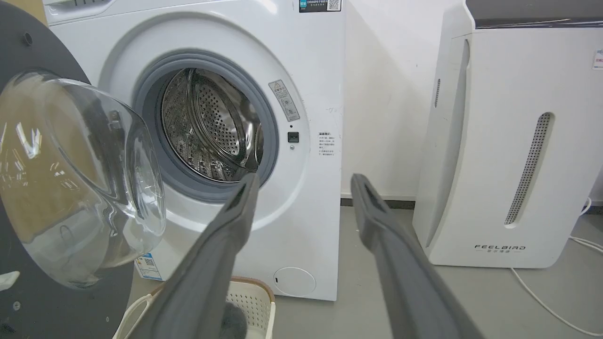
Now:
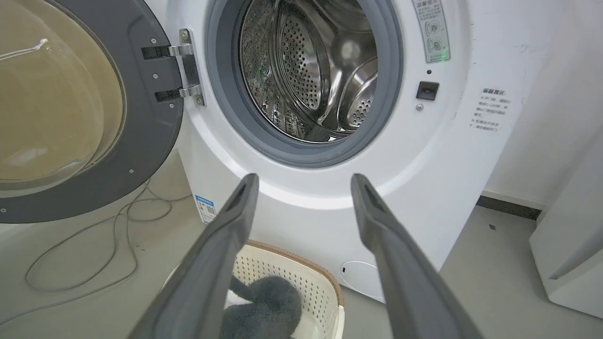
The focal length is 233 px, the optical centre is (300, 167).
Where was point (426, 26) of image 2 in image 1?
[282, 101]
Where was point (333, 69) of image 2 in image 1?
[244, 122]
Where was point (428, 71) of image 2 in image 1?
[291, 126]
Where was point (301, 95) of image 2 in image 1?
[222, 145]
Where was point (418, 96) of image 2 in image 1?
[289, 140]
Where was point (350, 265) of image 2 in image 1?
[280, 273]
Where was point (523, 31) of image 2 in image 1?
[328, 102]
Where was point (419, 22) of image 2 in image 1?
[278, 99]
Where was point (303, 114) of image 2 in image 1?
[227, 160]
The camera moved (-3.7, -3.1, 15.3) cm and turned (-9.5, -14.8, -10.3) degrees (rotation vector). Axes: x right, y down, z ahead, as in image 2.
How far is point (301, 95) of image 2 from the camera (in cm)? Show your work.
In image 1: (222, 145)
Lens distortion: small
Without the rotation = (222, 145) rotated by (9.5, 14.8, 10.3) degrees = (292, 99)
Disparity in x = 292 - 301 = -9 px, too small to triangulate
Depth: about 77.4 cm
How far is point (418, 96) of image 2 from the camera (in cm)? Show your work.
In image 1: (289, 140)
Lens distortion: small
Without the rotation = (289, 140) rotated by (9.5, 14.8, 10.3) degrees = (359, 102)
Disparity in x = 359 - 418 = -59 px
Pixels from centre = 359 - 300 = 59 px
Depth = (focal length * move right - pixels from centre * move ahead) / disparity = (233 * (-3.7) - 59 * 15.3) / (-59) = (-862.1 - 902.7) / (-59) = -1764.8 / (-59) = 29.9 cm
